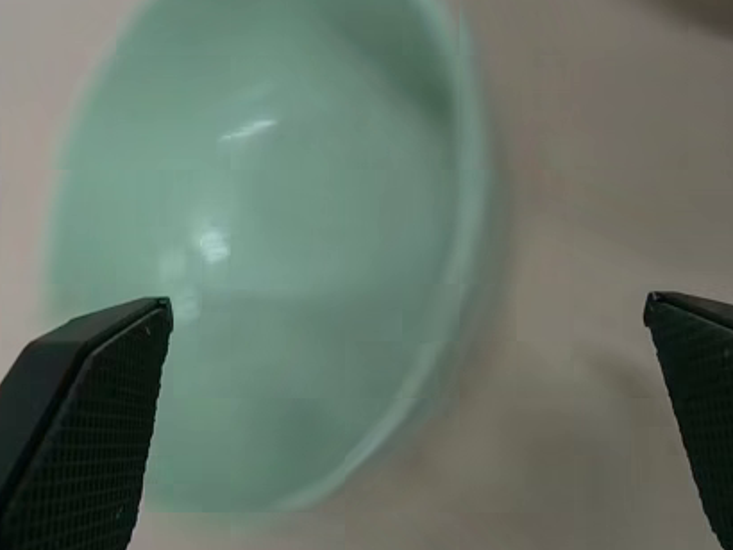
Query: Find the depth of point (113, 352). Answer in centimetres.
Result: That's 7.9 centimetres.
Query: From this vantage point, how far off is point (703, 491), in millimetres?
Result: It's roughly 91 millimetres from the lens.
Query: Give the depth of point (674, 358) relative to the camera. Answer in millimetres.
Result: 98 millimetres, roughly.
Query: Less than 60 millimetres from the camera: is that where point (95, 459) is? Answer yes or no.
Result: no
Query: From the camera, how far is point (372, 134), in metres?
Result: 0.195 metres or so.
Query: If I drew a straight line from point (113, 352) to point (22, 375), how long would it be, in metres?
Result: ~0.011 metres
